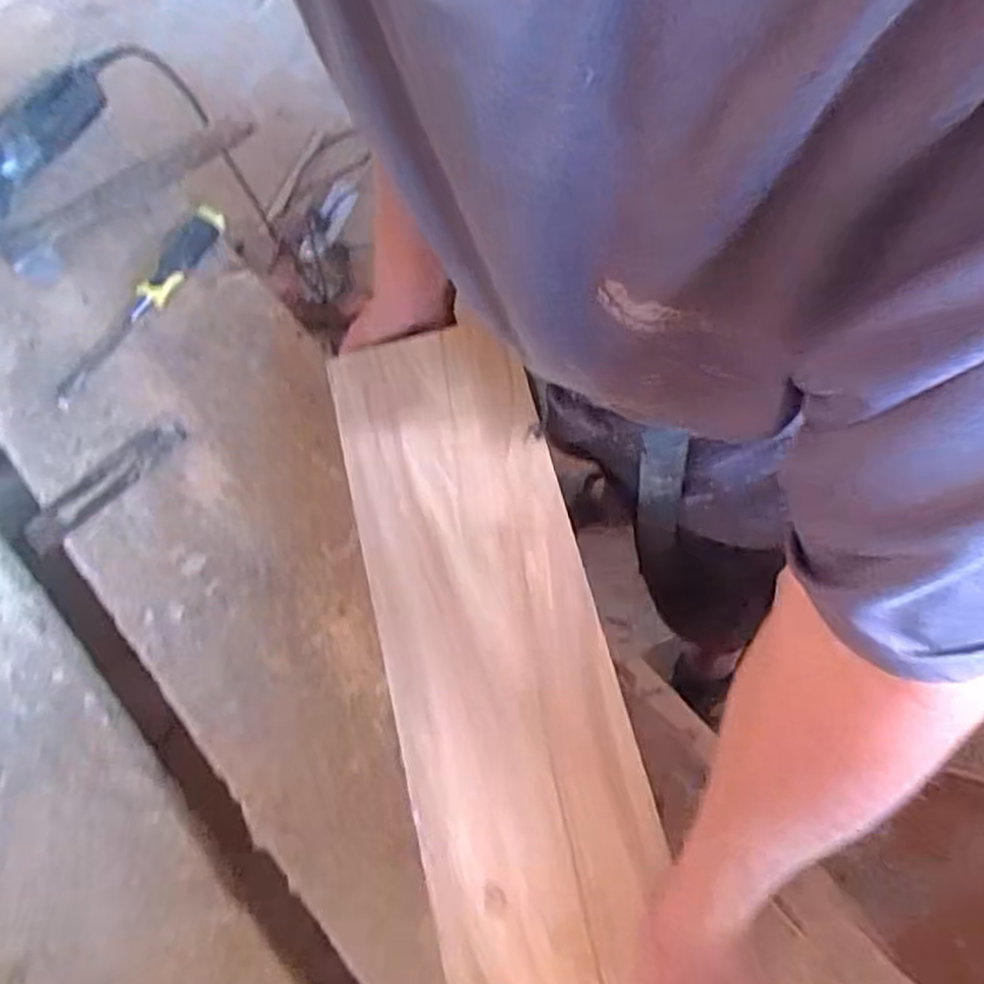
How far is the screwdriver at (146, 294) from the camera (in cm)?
80.3
